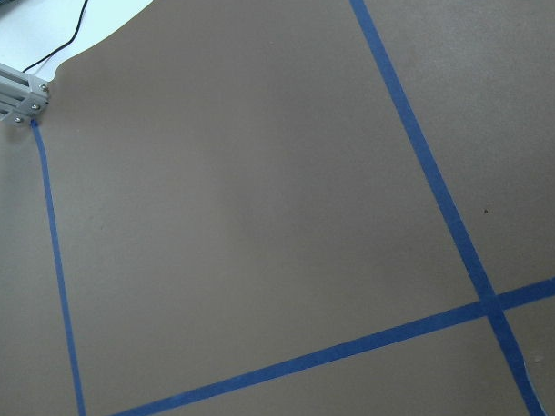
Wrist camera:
Is pixel (383, 343) located more distant from the camera compared to pixel (74, 62)?
a: Yes
b: No
b: No
Determine the distance from pixel (242, 94) to pixel (244, 379).
a: 248 mm
b: 132 mm
a: 248 mm
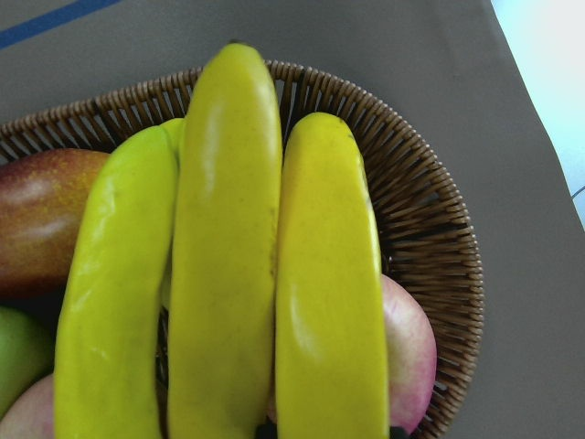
Is pixel (415, 308) located more distant from the camera compared to pixel (121, 187)?
a: Yes
b: No
a: Yes
Determine the distance from pixel (228, 26) to pixel (121, 187).
a: 145 mm
b: 279 mm
a: 145 mm
